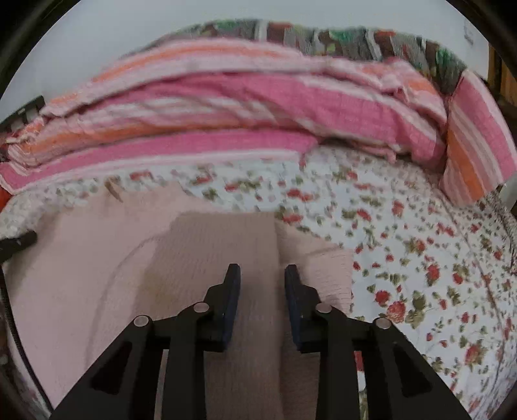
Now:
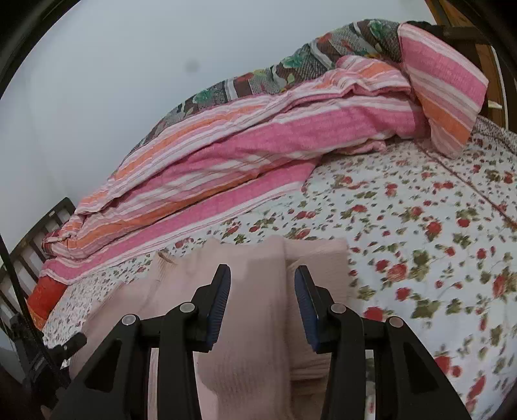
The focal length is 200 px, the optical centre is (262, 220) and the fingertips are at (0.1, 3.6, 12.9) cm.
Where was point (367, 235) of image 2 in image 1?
[370, 251]
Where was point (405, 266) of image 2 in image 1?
[404, 306]
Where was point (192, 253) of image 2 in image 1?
[146, 192]
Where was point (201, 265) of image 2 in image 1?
[153, 210]
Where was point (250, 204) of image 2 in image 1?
[233, 156]
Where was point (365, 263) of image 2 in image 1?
[364, 287]
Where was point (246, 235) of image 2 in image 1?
[219, 191]
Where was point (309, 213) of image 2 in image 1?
[304, 194]
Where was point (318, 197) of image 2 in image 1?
[317, 179]
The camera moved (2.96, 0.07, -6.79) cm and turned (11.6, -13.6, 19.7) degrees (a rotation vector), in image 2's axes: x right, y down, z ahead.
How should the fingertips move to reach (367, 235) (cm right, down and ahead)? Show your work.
In image 1: (370, 251)
Lens distortion: significant, but it mostly cancels in the depth
Without the rotation = (370, 251) rotated by (-11.6, 13.6, -19.7) degrees = (461, 246)
Parallax in x = 461 - 367 = 94 px
Pixels from centre = 461 - 262 = 199 px
Depth = (focal length * move right - pixels from centre * move ahead) / parallax = (200 * 2.96 - 199 * (-6.79)) / 94 = (592 - (-1351.21)) / 94 = 1943.21 / 94 = 20.7 cm
Right of the camera ≈ 12.2 cm
Down from the camera ≈ 1.7 cm
Offset = (right, down, depth) - fingertips = (12.2, 1.7, 20.7) - (0.1, 3.6, 12.9) = (12.1, -1.9, 7.8) cm
Would the fingertips close on that exact spot? no
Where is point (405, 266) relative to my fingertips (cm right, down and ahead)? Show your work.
In image 1: (404, 306)
Lens distortion: too large to triangulate
Depth by eye ≈ 14.5 cm
Right of the camera ≈ 13.0 cm
Down from the camera ≈ 4.3 cm
Offset = (right, down, depth) - fingertips = (13.0, 4.3, 14.5) - (0.1, 3.6, 12.9) = (12.9, 0.7, 1.6) cm
Would the fingertips close on that exact spot? no
